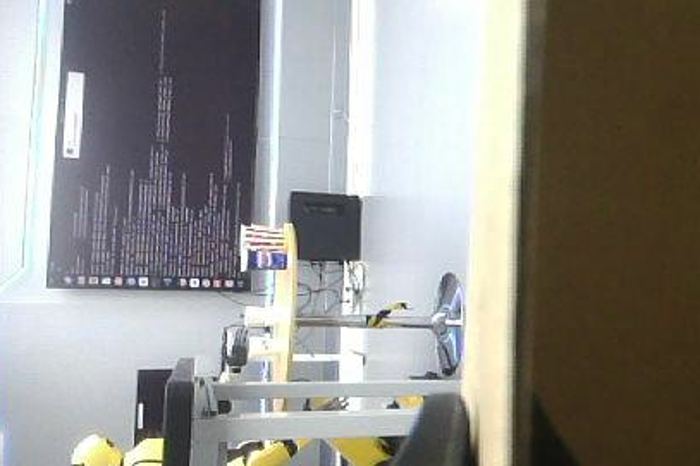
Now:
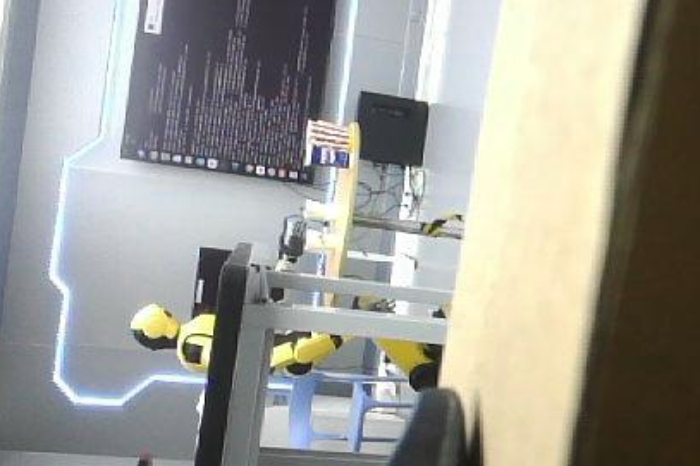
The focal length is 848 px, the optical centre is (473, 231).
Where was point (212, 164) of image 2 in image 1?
[143, 282]
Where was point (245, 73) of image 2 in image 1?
[170, 186]
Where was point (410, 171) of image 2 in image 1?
[348, 265]
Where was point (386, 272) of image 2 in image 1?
[333, 372]
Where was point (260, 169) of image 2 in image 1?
[194, 281]
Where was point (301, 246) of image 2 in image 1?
[245, 355]
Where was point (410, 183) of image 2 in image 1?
[349, 278]
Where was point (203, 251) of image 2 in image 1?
[142, 374]
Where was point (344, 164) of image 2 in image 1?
[282, 265]
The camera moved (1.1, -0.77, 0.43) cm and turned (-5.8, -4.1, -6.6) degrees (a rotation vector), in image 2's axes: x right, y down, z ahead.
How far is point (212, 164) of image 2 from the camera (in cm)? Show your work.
In image 1: (143, 282)
Lens distortion: small
Without the rotation = (143, 282) rotated by (5.8, 4.1, 6.6) degrees = (212, 162)
Parallax in y = 162 - 164 = -2 px, too small to triangulate
Estimated depth: about 603.2 cm
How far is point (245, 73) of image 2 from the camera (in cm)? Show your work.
In image 1: (170, 186)
Lens distortion: small
Without the rotation = (170, 186) rotated by (5.8, 4.1, 6.6) degrees = (245, 70)
Parallax in y = 70 - 73 = -3 px, too small to triangulate
Estimated depth: about 603.0 cm
